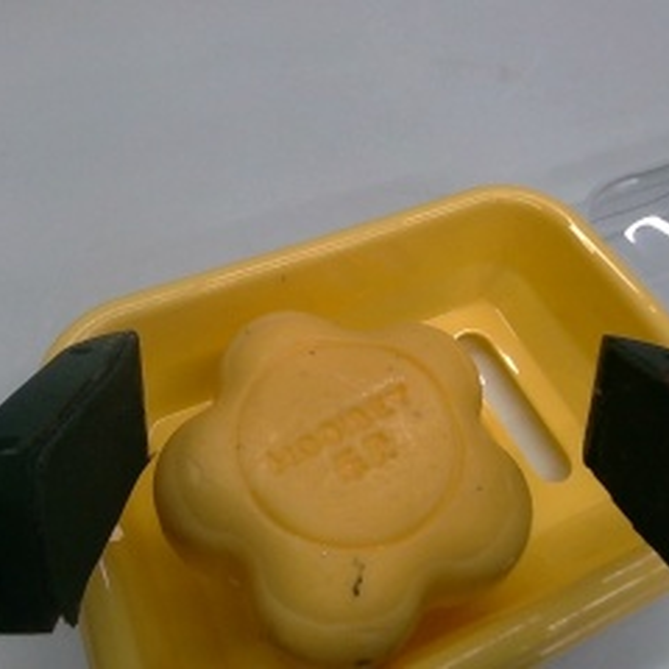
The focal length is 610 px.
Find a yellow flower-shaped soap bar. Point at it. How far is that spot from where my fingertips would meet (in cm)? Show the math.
Where the fingertips would meet: at (358, 375), depth ≈ 11.4 cm
Yellow flower-shaped soap bar: at (341, 489), depth ≈ 9.6 cm
Ahead = object depth - fingertip depth = 9.6 - 11.4 = -1.8 cm
Right of the fingertips ≈ -0.4 cm
Down from the fingertips ≈ 1.7 cm
Total distance = √(ahead² + right² + down²) = √((-1.8)² + (-0.4)² + 1.7²) = 2.5 cm
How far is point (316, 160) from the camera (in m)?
0.20
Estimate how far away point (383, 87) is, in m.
0.23
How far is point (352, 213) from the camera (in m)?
0.19
